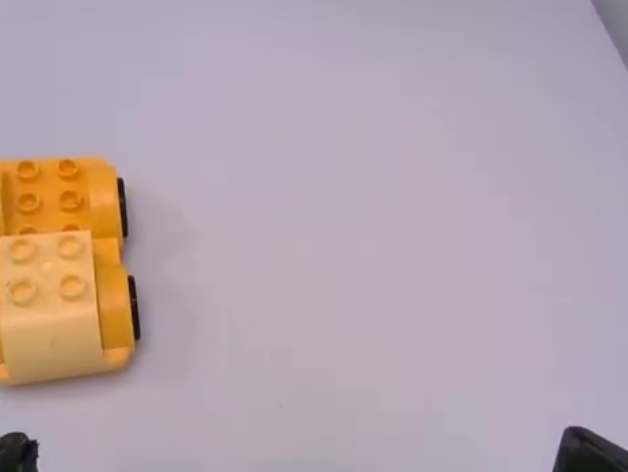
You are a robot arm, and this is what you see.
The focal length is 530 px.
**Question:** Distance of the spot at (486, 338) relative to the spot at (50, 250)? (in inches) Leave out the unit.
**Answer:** 8.0

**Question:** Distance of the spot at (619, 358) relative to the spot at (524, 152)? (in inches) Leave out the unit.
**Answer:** 5.3

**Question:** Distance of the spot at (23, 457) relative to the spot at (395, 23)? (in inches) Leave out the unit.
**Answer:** 13.9

